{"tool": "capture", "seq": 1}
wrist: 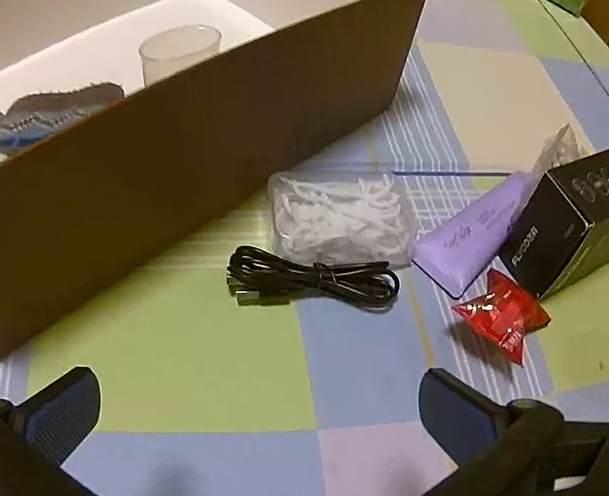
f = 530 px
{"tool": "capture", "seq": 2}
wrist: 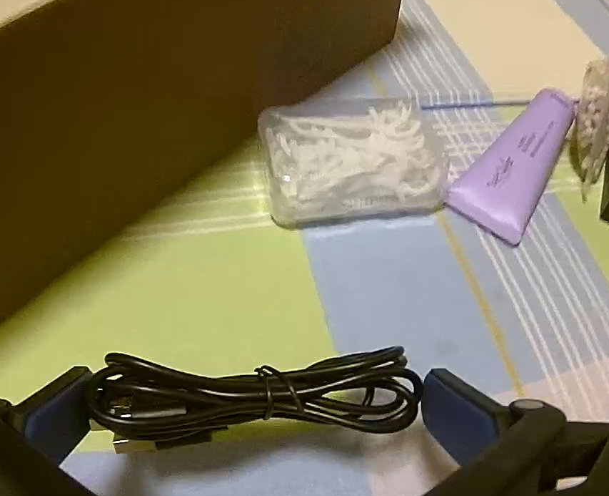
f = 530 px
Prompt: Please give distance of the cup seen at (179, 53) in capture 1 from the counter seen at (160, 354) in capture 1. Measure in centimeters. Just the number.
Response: 17.2

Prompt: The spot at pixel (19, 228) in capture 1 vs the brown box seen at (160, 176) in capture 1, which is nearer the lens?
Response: spot at pixel (19, 228) in capture 1

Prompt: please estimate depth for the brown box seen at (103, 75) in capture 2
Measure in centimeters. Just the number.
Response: 16.7

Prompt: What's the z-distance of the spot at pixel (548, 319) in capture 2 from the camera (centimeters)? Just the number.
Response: 21.6

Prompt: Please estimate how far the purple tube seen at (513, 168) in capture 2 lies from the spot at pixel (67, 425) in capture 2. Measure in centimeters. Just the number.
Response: 22.9

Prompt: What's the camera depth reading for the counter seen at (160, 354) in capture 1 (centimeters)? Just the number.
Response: 25.9

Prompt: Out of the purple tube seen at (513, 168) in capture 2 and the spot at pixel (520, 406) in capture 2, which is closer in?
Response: spot at pixel (520, 406) in capture 2

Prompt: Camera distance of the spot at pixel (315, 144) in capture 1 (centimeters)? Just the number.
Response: 34.7

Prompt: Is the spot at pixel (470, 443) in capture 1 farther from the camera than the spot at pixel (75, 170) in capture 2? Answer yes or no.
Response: no

